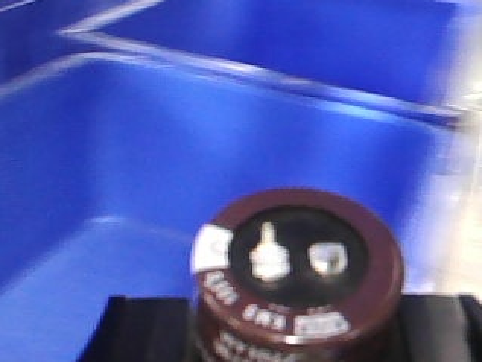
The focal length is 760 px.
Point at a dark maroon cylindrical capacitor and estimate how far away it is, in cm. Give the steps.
Location: (295, 265)
Edges: (198, 342), (385, 342)
Size in the image = 385 - 198 = 187 px
Physical size ≈ 2.4 cm
Depth = focal length · physical size / size in the image = 760 · 2.4 / 187 = 9.8 cm
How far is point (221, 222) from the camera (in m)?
0.107
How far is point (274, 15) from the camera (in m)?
1.022
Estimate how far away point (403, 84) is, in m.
1.031
